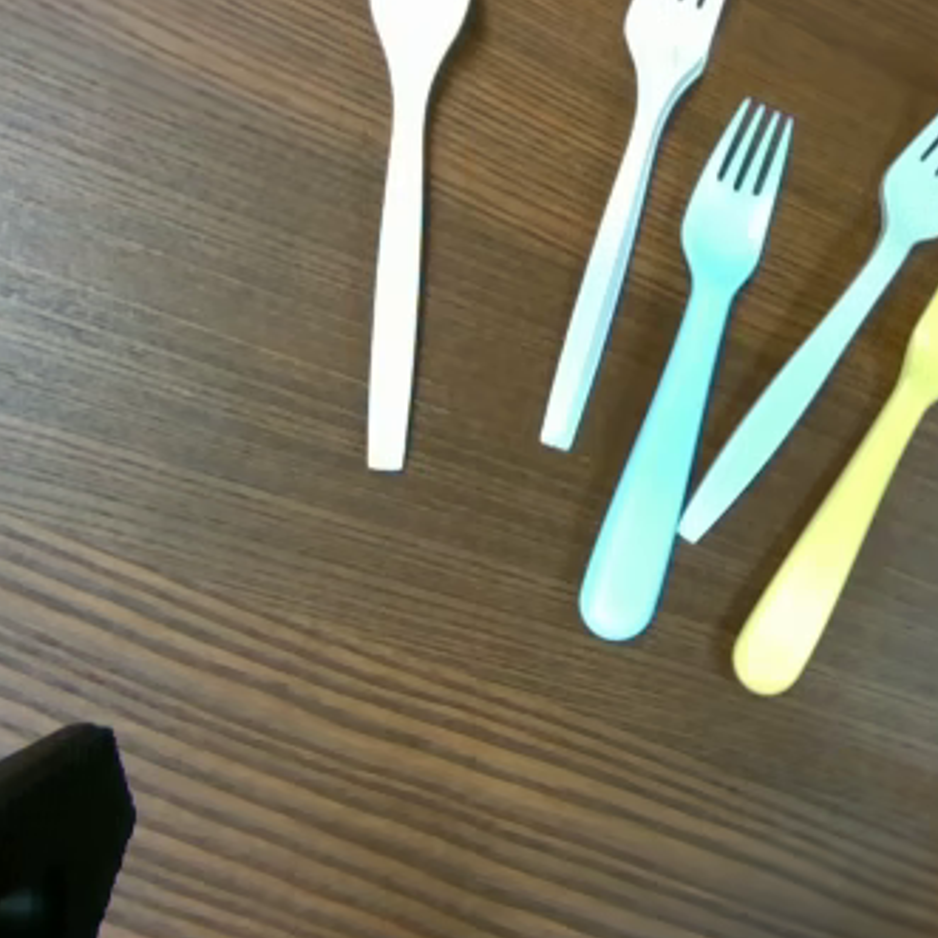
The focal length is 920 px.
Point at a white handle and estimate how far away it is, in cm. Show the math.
Pixel: (602, 287)
Opposite edges: (550, 443), (660, 85)
Size in the image = √((660 - 550)² + (443 - 85)²) = 375 px
Actual size ≈ 11.0 cm
Distance from the camera = focal length · actual size / size in the image = 920 · 11.0 / 375 = 27.0 cm
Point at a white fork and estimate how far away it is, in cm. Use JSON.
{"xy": [417, 1], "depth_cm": 24.6}
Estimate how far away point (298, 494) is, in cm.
24.2
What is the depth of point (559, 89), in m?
0.268
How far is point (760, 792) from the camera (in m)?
0.269
